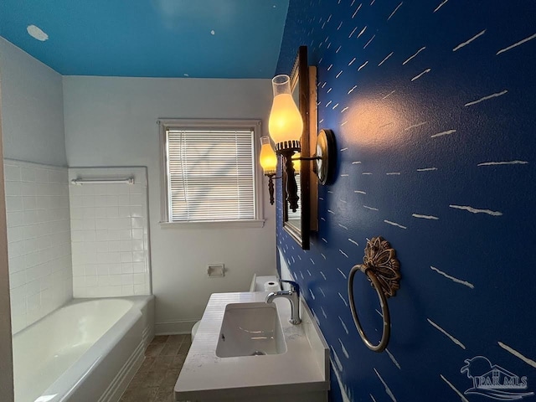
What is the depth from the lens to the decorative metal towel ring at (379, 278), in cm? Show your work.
Opposite edges: (381, 236), (362, 342)
Actual size across the line of sight: about 19.7 cm
Apparent size = sqrt((381 - 362)^2 + (342 - 236)^2) = 108 px
Focal length: about 240 px
Depth = focal length * actual size / apparent size = 240 * 19.7 / 108 = 43.8 cm
